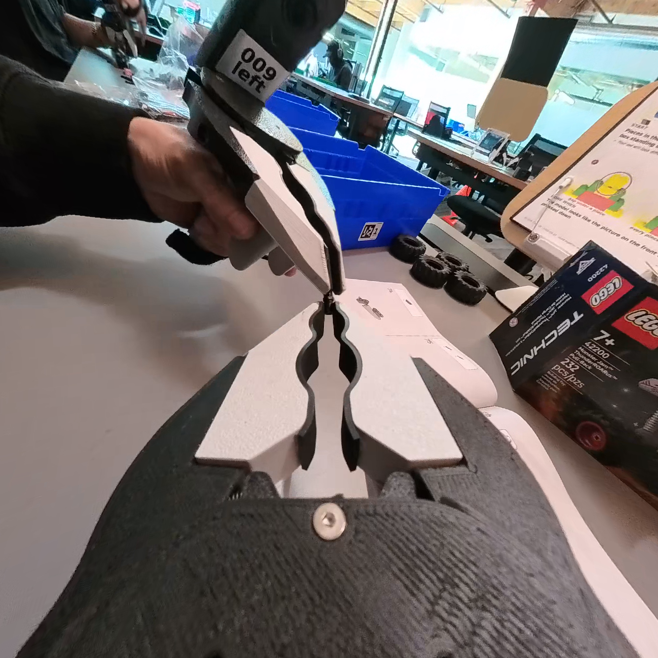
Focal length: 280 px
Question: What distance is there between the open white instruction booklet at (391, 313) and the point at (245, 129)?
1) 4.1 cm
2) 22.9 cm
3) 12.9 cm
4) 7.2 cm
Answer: 2

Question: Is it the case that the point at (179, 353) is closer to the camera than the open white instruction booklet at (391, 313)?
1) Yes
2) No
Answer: 1

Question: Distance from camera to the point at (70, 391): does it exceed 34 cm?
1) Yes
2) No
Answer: 2

